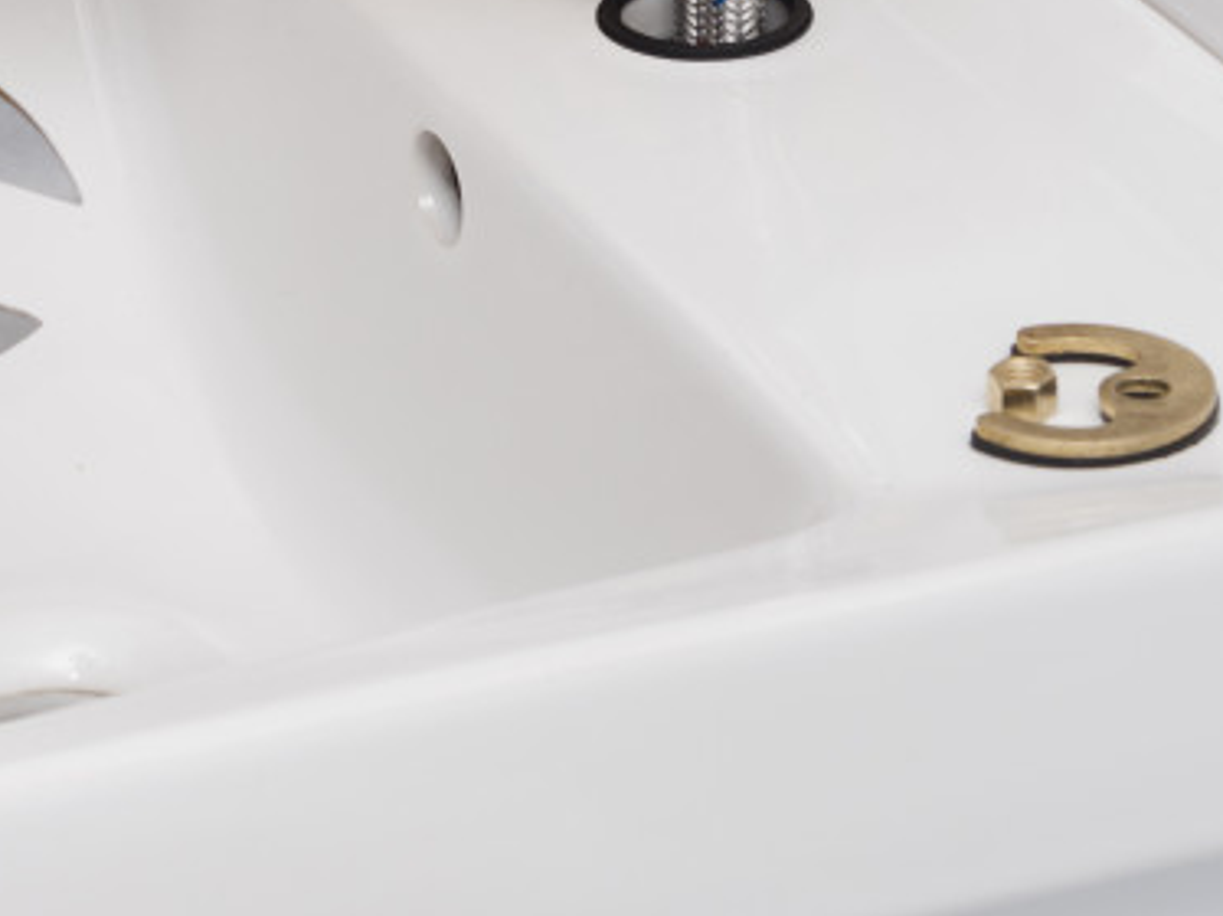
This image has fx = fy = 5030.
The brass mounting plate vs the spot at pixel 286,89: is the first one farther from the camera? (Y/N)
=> N.
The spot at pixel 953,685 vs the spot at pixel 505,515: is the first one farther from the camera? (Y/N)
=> N.
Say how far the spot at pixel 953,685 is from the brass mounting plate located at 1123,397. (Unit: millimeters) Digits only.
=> 78
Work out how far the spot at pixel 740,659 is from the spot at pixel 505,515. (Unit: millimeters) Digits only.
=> 193
